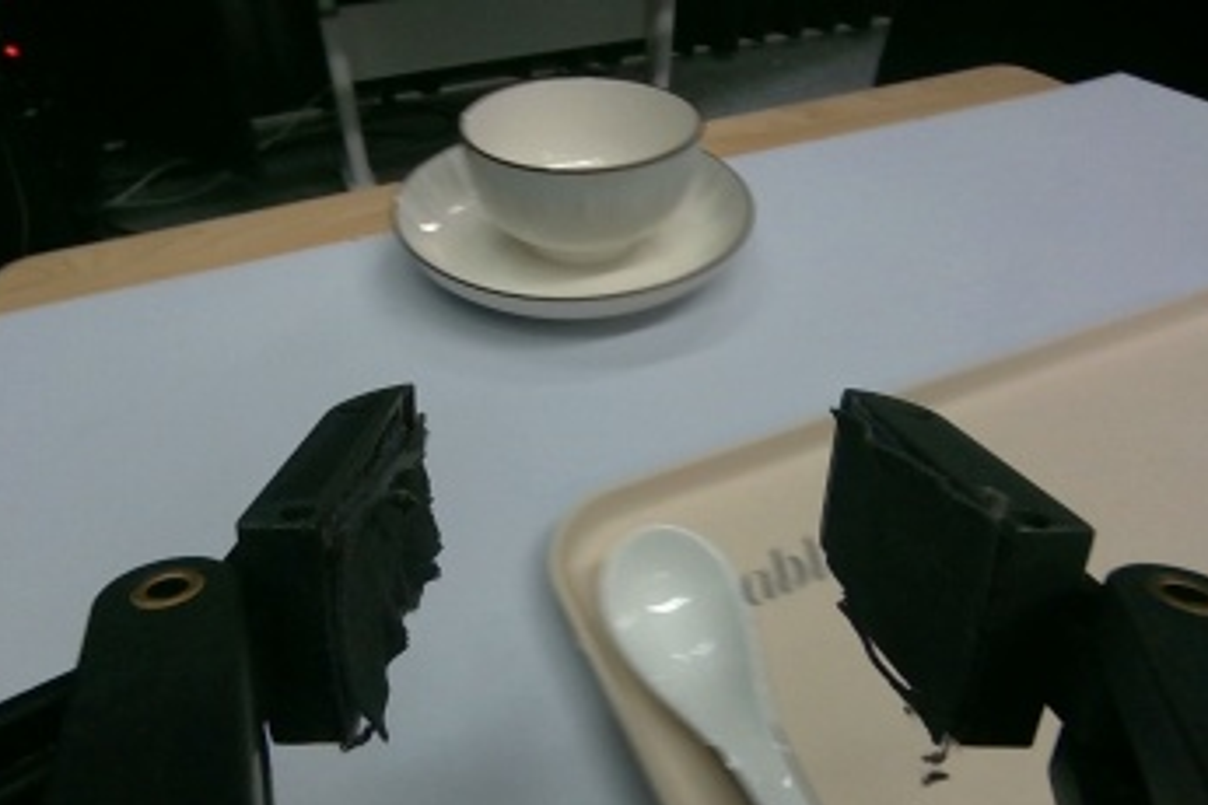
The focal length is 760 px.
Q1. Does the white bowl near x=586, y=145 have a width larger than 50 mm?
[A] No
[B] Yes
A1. B

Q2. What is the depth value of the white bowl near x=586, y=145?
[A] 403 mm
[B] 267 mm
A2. A

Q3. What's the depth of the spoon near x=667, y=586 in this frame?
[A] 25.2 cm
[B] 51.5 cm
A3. A

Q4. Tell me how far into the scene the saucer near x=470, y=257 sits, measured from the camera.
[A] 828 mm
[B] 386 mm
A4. B

